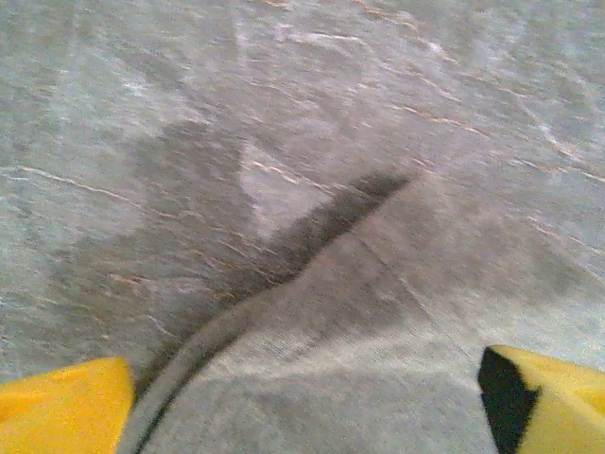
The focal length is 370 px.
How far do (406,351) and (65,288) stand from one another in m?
0.10

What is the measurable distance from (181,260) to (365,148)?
6.7 cm

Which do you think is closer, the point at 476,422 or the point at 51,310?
the point at 51,310

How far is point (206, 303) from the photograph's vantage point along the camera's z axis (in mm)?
113

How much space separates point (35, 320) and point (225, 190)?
0.207 feet

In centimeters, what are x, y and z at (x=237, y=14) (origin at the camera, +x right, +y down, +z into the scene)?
(-1.7, -5.9, 10.2)

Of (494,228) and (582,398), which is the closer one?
(582,398)

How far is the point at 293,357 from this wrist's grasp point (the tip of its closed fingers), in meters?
0.01

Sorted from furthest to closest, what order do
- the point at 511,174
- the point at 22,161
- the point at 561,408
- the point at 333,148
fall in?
the point at 511,174, the point at 333,148, the point at 22,161, the point at 561,408

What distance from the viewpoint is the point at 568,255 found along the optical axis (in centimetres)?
15.2

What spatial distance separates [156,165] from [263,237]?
37 mm

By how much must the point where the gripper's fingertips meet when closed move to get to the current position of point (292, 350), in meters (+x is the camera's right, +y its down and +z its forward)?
(-0.003, 0.001, 0.014)

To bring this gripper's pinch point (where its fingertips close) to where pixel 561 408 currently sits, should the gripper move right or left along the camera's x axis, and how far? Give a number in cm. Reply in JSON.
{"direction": "right", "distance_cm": 4.5}

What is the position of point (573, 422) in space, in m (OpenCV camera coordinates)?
(0.047, 0.033, 0.063)

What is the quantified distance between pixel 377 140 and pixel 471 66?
4.2cm

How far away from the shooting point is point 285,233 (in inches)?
4.59

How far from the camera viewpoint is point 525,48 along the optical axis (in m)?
0.13

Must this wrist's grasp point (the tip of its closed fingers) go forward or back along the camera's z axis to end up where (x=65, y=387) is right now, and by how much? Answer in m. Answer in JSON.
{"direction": "back", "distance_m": 0.020}

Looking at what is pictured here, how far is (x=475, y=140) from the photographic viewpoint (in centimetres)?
13.0

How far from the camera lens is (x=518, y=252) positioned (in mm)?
143

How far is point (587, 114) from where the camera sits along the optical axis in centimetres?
14.2

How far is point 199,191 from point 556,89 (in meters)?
0.13

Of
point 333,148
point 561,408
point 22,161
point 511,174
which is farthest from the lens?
point 511,174

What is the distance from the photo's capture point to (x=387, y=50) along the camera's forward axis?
116 mm

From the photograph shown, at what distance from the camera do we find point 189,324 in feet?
0.37

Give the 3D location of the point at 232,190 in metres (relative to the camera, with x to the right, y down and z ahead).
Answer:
(-0.019, -0.011, 0.110)

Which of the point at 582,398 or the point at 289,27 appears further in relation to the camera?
the point at 289,27
